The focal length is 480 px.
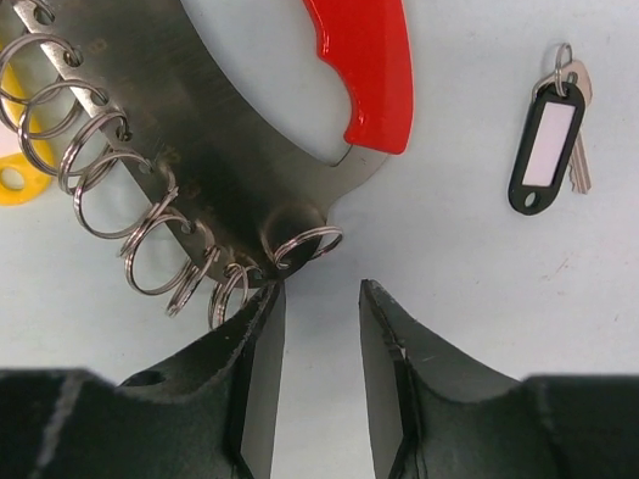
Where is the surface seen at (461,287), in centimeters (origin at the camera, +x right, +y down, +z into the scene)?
(5.4, 1.8, 18.1)

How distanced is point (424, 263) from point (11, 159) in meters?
0.128

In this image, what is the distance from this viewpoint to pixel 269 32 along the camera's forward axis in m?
0.126

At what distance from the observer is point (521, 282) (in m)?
0.192

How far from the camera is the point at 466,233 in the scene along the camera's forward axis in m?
0.173

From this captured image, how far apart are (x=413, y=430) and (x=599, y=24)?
6.55 inches

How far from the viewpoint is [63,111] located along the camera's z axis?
114mm

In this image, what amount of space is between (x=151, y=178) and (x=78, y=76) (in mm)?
29

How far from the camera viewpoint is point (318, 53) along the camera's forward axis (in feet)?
0.428

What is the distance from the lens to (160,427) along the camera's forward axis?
47 millimetres

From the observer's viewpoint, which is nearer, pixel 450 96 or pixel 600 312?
pixel 450 96

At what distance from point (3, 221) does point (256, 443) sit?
0.084 m

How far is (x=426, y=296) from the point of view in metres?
0.177

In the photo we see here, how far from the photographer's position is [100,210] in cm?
12.6

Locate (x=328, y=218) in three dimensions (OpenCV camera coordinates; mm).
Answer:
(3, -7, 150)

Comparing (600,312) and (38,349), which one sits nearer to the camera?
(38,349)

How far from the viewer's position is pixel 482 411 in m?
0.043

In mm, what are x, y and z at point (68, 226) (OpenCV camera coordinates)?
(-66, -4, 124)

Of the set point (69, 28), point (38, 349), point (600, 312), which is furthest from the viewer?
point (600, 312)

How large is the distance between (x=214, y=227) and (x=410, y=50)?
7.8 cm

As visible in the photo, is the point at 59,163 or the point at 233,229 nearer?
the point at 59,163

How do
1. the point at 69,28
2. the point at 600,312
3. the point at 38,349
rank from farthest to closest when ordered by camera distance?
the point at 600,312, the point at 38,349, the point at 69,28

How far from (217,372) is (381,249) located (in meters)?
0.094
